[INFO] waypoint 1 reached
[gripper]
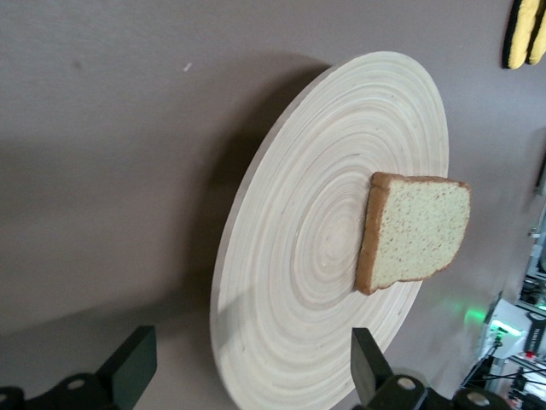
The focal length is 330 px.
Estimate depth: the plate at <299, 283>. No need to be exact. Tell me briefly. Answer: About 26 centimeters.
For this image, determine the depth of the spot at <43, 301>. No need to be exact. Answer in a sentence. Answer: Its depth is about 15 centimeters.
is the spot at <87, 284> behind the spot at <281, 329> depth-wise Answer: No
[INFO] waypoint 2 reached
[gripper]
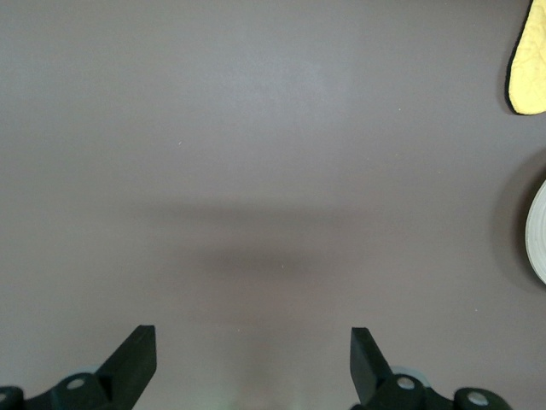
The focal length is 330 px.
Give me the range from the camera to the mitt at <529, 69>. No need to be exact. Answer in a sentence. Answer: It's 53 centimeters away.
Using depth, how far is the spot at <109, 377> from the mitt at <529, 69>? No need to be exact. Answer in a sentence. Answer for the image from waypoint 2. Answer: The distance is about 69 centimeters.
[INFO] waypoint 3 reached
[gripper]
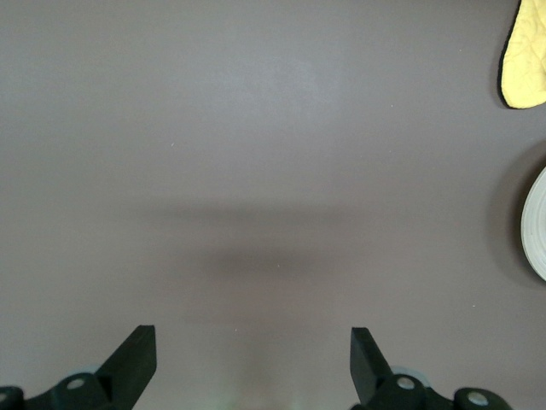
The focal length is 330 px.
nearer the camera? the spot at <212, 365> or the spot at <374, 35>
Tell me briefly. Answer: The spot at <374, 35>, by the look of it.
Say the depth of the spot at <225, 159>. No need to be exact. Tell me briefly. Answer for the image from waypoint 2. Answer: Close to 56 centimeters.
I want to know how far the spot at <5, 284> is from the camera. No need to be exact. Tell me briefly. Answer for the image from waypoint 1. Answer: Roughly 14 centimeters.
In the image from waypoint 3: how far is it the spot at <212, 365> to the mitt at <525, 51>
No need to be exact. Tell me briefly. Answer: Approximately 77 centimeters.
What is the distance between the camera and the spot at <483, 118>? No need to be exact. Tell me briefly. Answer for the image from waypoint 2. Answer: Depth: 56 centimeters.
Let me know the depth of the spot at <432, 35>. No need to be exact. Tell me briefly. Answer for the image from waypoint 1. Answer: Close to 34 centimeters.
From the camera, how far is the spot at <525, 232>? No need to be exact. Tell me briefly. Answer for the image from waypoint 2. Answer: Roughly 59 centimeters from the viewpoint.
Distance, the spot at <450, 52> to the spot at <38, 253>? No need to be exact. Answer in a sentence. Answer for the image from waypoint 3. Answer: I'd say 79 centimeters.
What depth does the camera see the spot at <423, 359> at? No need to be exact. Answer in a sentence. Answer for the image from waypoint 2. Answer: I'd say 65 centimeters.
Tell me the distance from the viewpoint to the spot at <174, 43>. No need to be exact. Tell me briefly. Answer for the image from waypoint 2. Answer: Roughly 52 centimeters.
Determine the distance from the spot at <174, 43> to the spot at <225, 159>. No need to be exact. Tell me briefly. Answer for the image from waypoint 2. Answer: 20 centimeters or so.
